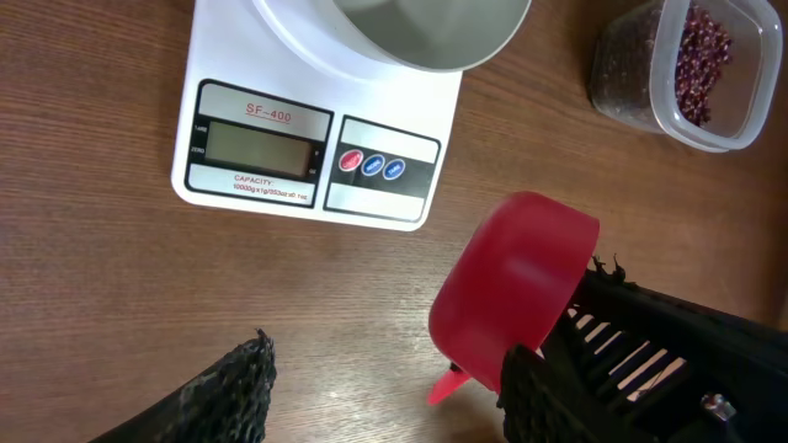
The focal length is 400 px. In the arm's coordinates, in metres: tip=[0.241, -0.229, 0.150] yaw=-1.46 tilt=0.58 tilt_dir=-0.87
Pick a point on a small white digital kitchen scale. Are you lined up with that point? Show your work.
Small white digital kitchen scale: at (315, 123)
Where the gripper would land: (261, 242)
Error right in the picture: about 0.027 m
Error up in the picture: about 0.068 m
Picture right, in the arm's axes = (cos(yaw), sin(yaw)) = (cos(-1.46), sin(-1.46)) = (0.111, -0.994)
Picture up, in the arm's axes = (-sin(yaw), cos(yaw)) = (0.994, 0.111)
Move = error right * picture right + error up * picture up = 0.027 * (0.111, -0.994) + 0.068 * (0.994, 0.111) = (0.071, -0.019) m
New position = tip + move = (0.241, -0.229) + (0.071, -0.019) = (0.312, -0.248) m
Length of the move = sqrt(0.071^2 + (-0.019)^2) = 0.073 m
Lined up (within 0.02 m)? 0.073 >= 0.02, so no
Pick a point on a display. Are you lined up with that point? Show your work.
Display: at (244, 147)
Where the gripper would land: (261, 242)
Error right in the picture: about -0.010 m
Error up in the picture: about 0.054 m
Picture right, in the arm's axes = (cos(yaw), sin(yaw)) = (cos(-1.46), sin(-1.46)) = (0.111, -0.994)
Picture up, in the arm's axes = (-sin(yaw), cos(yaw)) = (0.994, 0.111)
Move = error right * picture right + error up * picture up = -0.010 * (0.111, -0.994) + 0.054 * (0.994, 0.111) = (0.053, 0.016) m
New position = tip + move = (0.241, -0.229) + (0.053, 0.016) = (0.294, -0.213) m
Length of the move = sqrt(0.053^2 + 0.016^2) = 0.055 m
Lined up (within 0.02 m)? 0.055 >= 0.02, so no
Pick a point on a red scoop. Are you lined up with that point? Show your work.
Red scoop: at (515, 276)
Where the gripper would land: (261, 242)
Error right in the picture: about 0.040 m
Error up in the picture: about 0.017 m, after correcting for the viewing angle (in raw pixels, the point is below the landing spot)
Picture right, in the arm's axes = (cos(yaw), sin(yaw)) = (cos(-1.46), sin(-1.46)) = (0.111, -0.994)
Picture up, in the arm's axes = (-sin(yaw), cos(yaw)) = (0.994, 0.111)
Move = error right * picture right + error up * picture up = 0.040 * (0.111, -0.994) + 0.017 * (0.994, 0.111) = (0.021, -0.038) m
New position = tip + move = (0.241, -0.229) + (0.021, -0.038) = (0.262, -0.267) m
Length of the move = sqrt(0.021^2 + (-0.038)^2) = 0.043 m
Lined up (within 0.02 m)? 0.043 >= 0.02, so no
